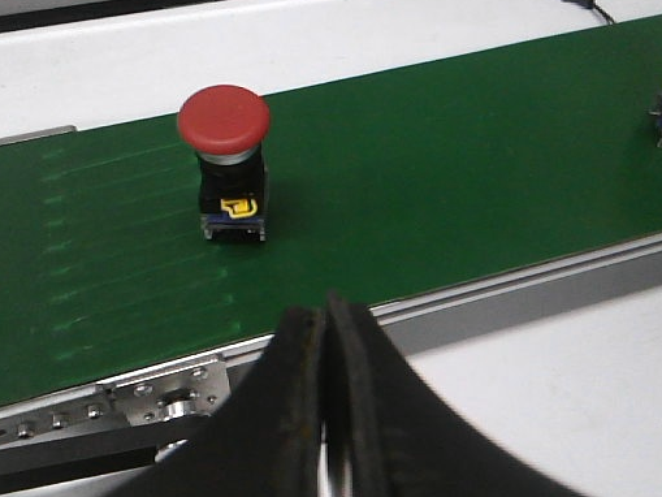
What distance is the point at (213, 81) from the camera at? Depth: 47.0 cm.
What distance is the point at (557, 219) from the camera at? Depth: 32.8 cm.
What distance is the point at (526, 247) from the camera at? Depth: 31.8 cm.
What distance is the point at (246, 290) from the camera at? Depth: 30.2 cm.
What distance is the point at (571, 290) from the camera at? Depth: 38.6 cm.
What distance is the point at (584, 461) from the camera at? Depth: 33.5 cm.
